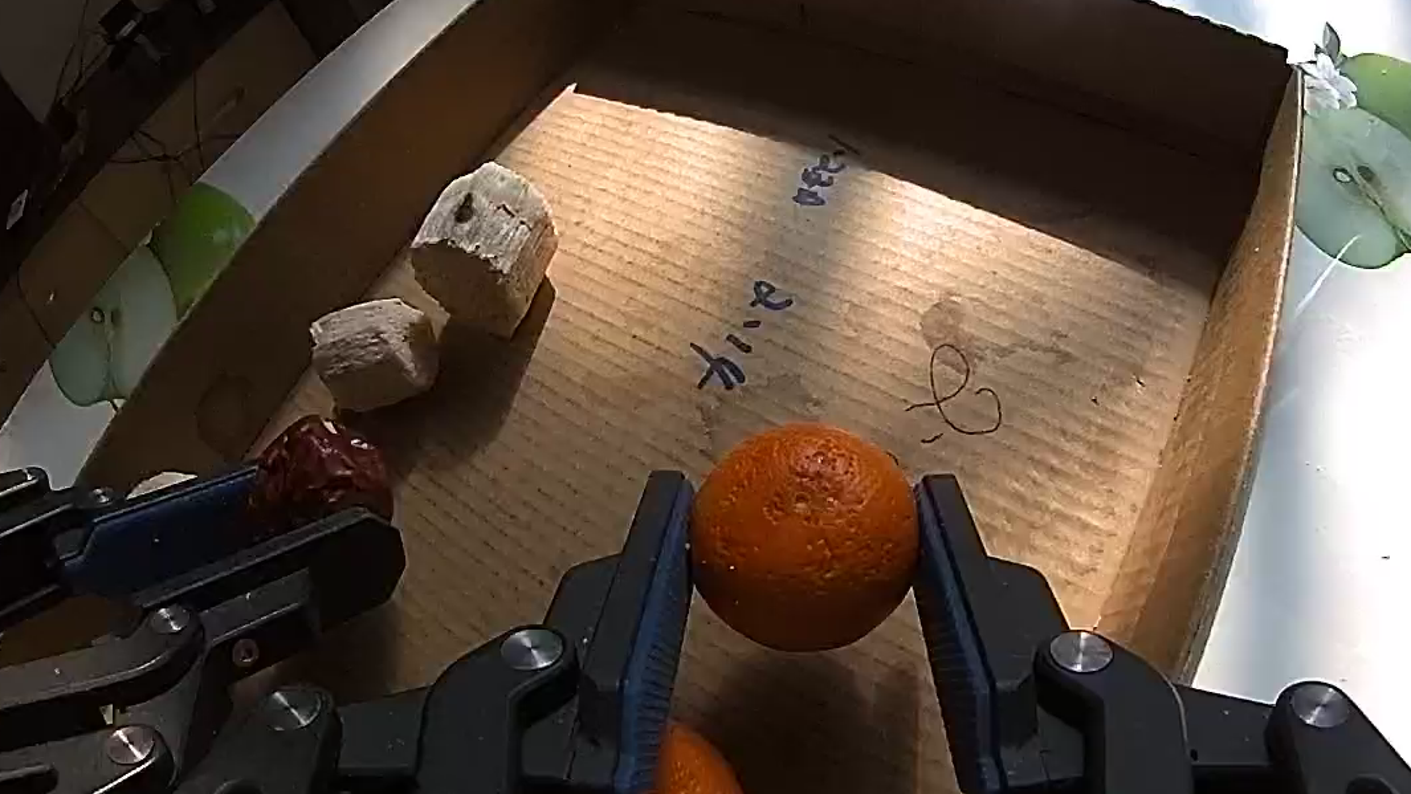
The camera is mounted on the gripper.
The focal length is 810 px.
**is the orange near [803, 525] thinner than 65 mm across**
Yes

